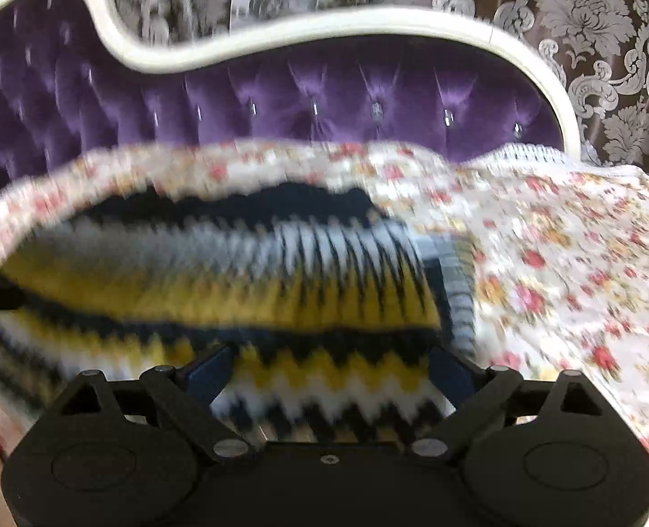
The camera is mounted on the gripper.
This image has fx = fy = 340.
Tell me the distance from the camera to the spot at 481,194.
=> I'd say 31.1 cm.
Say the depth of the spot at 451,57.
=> That's 34.5 cm.
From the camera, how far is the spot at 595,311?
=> I'd estimate 18.2 cm.
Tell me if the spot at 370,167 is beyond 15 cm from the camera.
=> yes
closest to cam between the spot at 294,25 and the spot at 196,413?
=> The spot at 196,413 is closer.
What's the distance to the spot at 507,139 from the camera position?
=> Around 37.2 cm.
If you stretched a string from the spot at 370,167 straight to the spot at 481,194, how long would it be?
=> 12.3 cm or so.
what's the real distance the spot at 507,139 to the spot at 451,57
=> Estimated: 12.9 cm.
